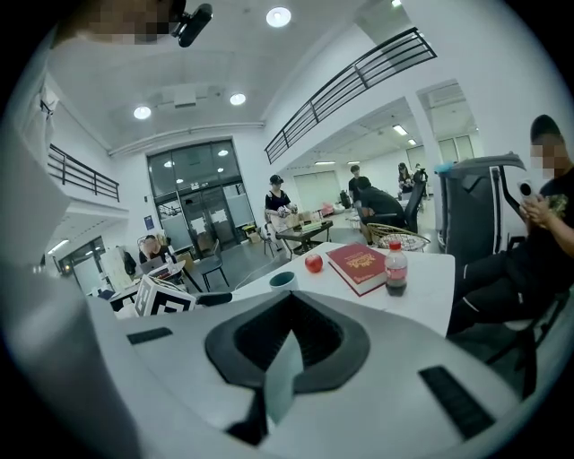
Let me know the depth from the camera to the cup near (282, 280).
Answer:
about 1.3 feet
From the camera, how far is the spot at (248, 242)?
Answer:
about 17.3 feet
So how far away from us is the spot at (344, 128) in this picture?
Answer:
about 8.4 feet
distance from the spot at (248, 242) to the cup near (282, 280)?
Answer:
about 17.0 feet
